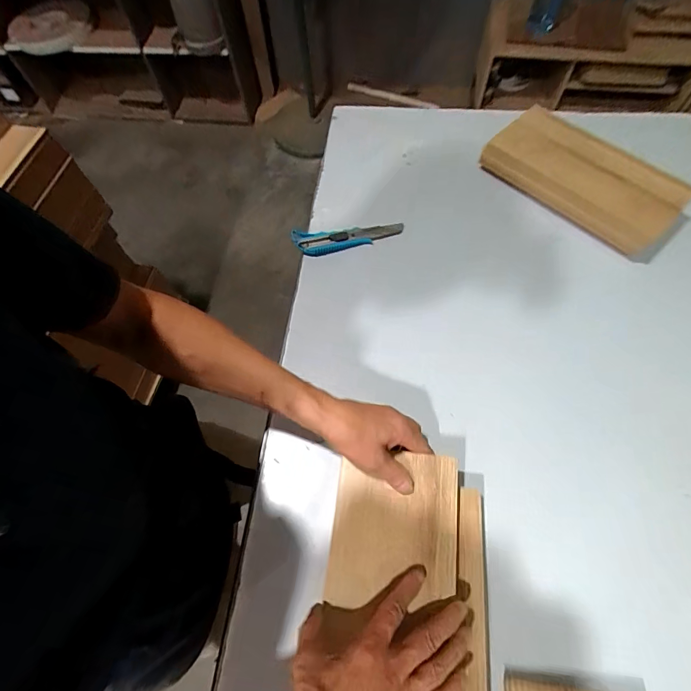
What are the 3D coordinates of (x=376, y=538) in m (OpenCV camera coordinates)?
(0.033, 0.208, 0.419)

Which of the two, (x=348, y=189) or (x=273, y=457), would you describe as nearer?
(x=273, y=457)

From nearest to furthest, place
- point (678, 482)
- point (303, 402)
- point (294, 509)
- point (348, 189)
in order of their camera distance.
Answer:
point (303, 402) → point (294, 509) → point (678, 482) → point (348, 189)

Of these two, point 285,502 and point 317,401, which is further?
point 285,502

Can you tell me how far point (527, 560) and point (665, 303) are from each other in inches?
19.05

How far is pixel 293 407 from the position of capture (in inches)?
15.98

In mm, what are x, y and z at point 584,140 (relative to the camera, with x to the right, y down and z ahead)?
(392, -336, 638)

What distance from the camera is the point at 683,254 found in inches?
24.24

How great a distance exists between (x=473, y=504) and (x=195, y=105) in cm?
252.0

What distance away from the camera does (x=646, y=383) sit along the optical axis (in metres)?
0.645

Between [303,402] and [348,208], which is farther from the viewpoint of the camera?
[348,208]

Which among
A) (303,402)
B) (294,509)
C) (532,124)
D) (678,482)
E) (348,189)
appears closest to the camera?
(303,402)

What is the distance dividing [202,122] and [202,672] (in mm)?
2555

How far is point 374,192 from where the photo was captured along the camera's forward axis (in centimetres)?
103.7

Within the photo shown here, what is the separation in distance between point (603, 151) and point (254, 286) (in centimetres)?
150.4

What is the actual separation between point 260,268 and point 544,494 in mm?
1503

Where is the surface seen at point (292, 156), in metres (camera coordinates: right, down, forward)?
(-0.266, -0.955, 1.969)

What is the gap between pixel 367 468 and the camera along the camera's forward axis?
412 millimetres

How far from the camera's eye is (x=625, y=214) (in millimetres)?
592

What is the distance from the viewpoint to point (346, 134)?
0.863 meters

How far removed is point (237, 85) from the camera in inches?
90.56

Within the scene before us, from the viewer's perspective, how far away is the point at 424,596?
0.387m

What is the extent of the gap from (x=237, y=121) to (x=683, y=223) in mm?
2062
